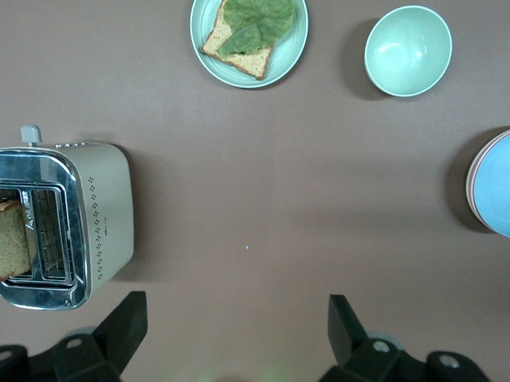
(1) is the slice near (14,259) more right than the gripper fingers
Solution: no
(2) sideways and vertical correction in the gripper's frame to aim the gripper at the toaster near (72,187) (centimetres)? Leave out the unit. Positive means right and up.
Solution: -25, 5
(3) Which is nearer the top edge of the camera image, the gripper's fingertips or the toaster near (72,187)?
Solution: the toaster near (72,187)
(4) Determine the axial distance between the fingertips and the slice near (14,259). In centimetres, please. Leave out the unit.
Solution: 28
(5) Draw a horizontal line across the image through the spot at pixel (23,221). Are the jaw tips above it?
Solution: no
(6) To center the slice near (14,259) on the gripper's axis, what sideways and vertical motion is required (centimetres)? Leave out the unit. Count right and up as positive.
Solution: -34, -6
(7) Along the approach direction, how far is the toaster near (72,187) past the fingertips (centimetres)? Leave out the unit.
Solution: 27
